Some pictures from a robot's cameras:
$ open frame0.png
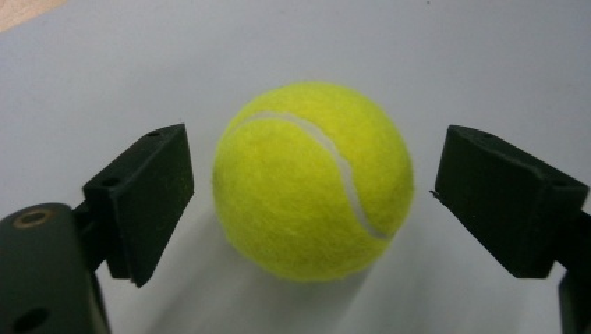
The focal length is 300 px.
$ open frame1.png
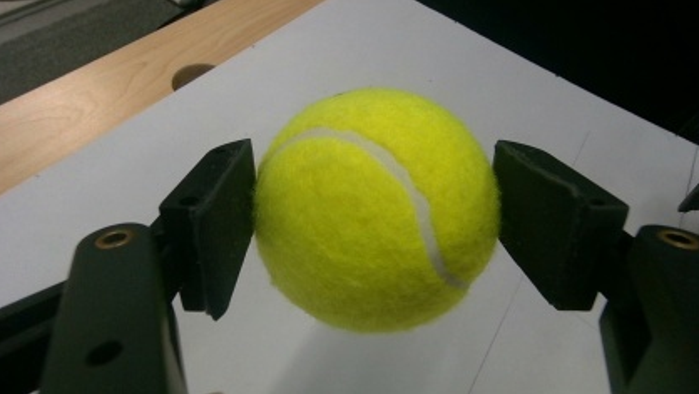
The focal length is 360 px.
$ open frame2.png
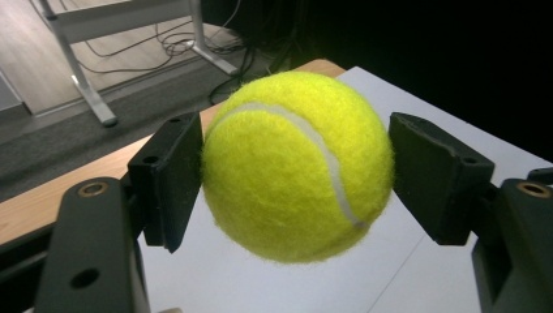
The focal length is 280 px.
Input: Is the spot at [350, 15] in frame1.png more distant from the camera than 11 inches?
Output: yes
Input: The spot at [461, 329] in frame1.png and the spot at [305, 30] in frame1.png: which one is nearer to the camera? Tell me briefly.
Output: It looks like the spot at [461, 329] in frame1.png is nearer.
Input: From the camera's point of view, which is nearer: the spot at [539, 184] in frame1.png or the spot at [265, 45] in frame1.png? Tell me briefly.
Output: The closer one is the spot at [539, 184] in frame1.png.
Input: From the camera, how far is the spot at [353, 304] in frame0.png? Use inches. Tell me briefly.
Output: Close to 4.7 inches.
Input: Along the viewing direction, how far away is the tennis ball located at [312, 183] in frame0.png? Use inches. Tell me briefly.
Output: The camera is 2.9 inches from the tennis ball located at [312, 183] in frame0.png.
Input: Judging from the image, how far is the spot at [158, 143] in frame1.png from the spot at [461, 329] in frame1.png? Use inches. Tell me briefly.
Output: Somewhere around 9.7 inches.
